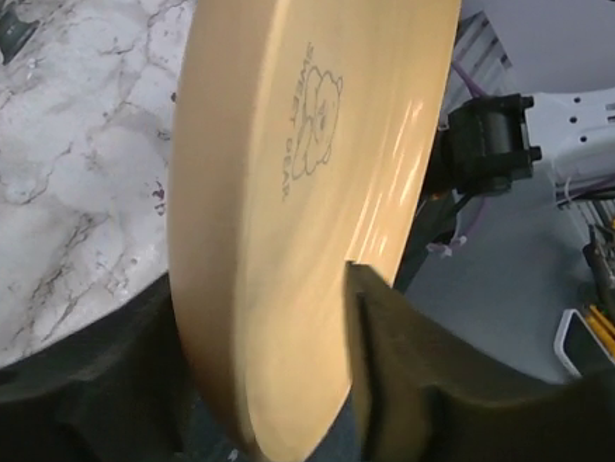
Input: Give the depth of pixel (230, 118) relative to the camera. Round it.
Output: 3 in
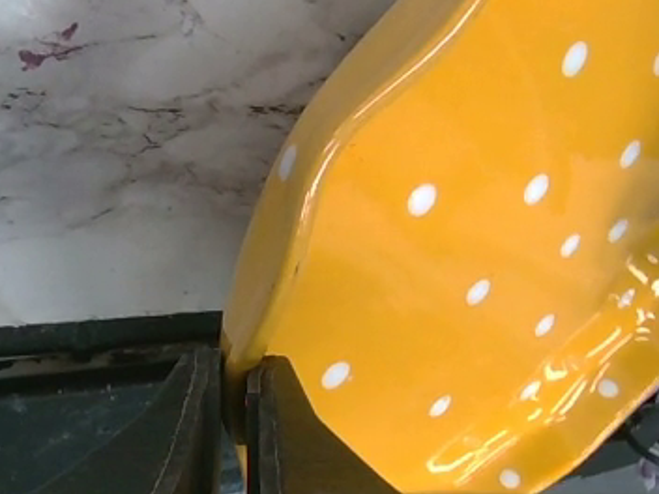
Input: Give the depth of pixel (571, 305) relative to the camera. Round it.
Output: 9 in
